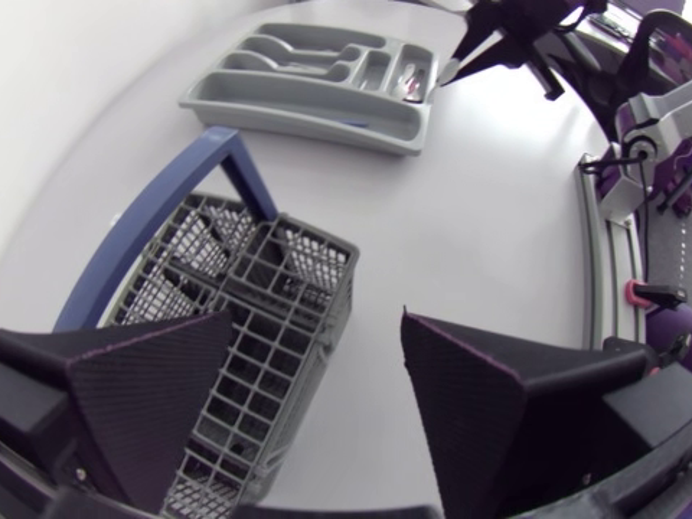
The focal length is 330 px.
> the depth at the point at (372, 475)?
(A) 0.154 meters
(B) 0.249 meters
B
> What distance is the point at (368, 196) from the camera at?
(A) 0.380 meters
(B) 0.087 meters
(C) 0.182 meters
A
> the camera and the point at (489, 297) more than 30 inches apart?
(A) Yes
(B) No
B
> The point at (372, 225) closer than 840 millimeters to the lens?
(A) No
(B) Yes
B
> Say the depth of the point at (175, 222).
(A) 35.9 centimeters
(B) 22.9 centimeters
B
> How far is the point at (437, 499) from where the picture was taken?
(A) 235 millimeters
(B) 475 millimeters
A
